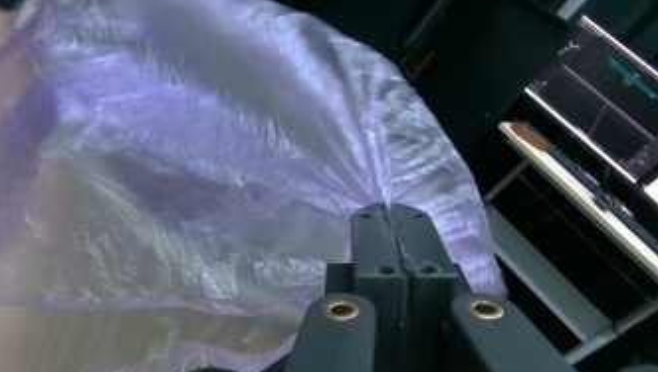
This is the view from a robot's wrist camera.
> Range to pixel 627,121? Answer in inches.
62.8 in.
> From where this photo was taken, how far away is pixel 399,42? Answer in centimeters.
194.9 cm.
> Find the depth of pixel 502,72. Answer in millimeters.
1607 mm.
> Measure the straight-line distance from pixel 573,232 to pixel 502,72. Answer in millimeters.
796 mm.
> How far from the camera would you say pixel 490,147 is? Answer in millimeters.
1812 mm.
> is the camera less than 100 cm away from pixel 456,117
No.
